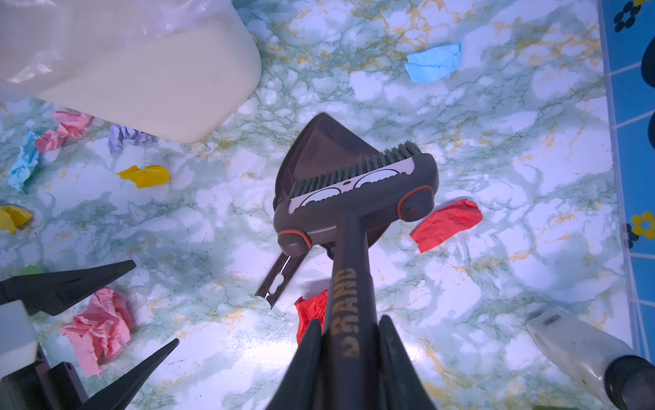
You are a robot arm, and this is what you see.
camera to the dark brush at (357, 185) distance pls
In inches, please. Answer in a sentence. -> The dark brush at (357, 185) is at a depth of 6.9 in.
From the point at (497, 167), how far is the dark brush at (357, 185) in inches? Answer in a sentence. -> The point at (497, 167) and the dark brush at (357, 185) sit about 8.9 in from each other.
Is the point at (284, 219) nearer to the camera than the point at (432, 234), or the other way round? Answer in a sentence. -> Comparing how far the point at (432, 234) and the point at (284, 219) are from the camera, the nearer is the point at (284, 219).
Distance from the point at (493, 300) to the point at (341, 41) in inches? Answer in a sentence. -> Measured in 3D, the distance from the point at (341, 41) to the point at (493, 300) is 15.3 in.
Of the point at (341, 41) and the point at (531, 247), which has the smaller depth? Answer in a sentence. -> Of the point at (341, 41) and the point at (531, 247), the camera is closer to the point at (531, 247).
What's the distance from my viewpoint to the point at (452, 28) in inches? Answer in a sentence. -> The distance from the camera to the point at (452, 28) is 12.6 in.
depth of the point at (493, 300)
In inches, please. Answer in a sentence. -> In this image, the depth of the point at (493, 300) is roughly 11.3 in.
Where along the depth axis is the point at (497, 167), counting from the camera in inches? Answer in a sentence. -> The camera is separated from the point at (497, 167) by 11.8 in.
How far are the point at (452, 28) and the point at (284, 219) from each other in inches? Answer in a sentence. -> The estimated distance from the point at (284, 219) to the point at (452, 28) is 13.3 in.
